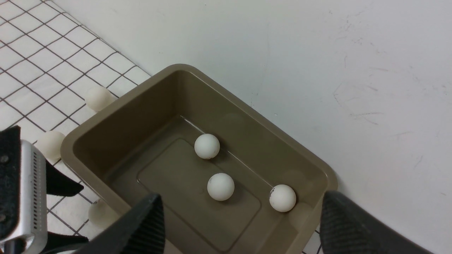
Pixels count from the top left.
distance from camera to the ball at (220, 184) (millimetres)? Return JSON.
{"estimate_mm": 461}
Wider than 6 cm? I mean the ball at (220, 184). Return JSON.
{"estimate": false}
